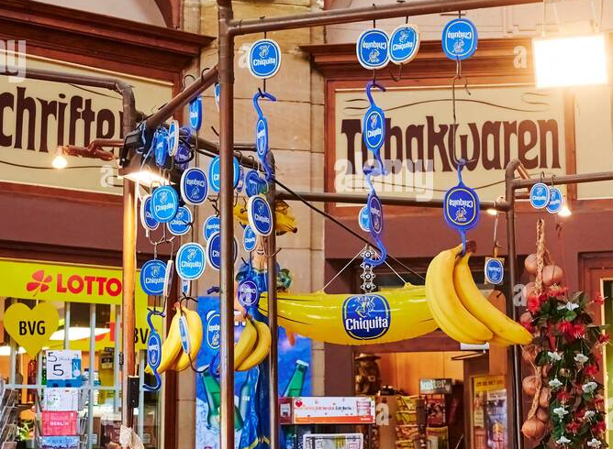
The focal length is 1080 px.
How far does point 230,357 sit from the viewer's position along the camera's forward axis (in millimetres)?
4060

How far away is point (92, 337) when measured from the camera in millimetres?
9020

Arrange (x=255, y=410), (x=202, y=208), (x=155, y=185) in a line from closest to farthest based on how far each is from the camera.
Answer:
1. (x=155, y=185)
2. (x=255, y=410)
3. (x=202, y=208)

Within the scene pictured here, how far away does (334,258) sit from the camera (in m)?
9.68

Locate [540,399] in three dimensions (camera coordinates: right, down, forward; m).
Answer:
(1.41, 1.06, 6.41)

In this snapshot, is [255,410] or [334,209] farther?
[334,209]

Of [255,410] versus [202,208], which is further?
[202,208]

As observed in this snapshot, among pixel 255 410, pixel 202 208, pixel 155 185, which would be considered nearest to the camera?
pixel 155 185

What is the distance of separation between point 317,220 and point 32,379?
283 centimetres

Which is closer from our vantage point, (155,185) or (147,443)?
(155,185)

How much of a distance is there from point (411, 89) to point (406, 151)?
0.61 m

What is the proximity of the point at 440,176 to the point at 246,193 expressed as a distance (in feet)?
13.7

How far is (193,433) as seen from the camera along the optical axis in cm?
931

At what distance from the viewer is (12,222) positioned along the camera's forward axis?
870 cm

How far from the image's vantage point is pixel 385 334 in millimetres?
6602

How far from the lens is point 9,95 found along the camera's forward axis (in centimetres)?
901

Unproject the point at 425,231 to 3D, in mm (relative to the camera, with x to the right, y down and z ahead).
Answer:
(1078, 62, 9698)

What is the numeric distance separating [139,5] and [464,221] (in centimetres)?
516

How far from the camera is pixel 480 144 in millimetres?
9884

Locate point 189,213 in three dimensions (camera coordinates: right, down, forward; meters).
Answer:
(-0.61, -0.06, 5.66)

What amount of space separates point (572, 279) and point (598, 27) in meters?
4.99

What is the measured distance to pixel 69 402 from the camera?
8240 mm

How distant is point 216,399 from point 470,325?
379cm
